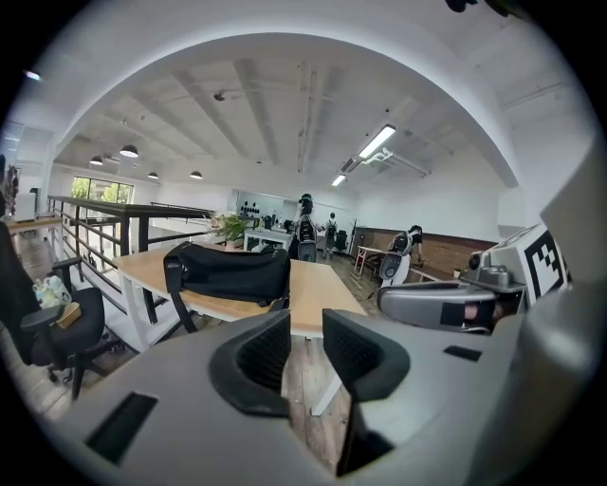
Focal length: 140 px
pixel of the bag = <228, 273>
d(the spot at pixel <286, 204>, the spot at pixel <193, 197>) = 3.94 m
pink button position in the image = no pink button in this image
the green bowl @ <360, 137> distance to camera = not in the image
